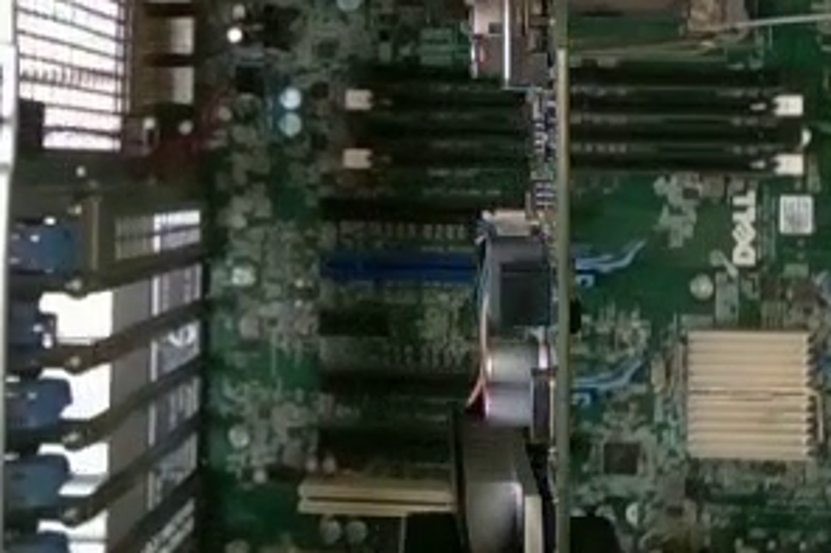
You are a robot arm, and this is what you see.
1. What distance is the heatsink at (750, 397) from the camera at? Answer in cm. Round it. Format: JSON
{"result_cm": 38}
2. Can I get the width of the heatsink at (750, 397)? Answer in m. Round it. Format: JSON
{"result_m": 0.05}
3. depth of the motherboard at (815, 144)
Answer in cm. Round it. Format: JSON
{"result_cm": 39}
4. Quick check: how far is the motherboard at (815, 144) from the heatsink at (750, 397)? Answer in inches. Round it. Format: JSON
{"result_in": 4}
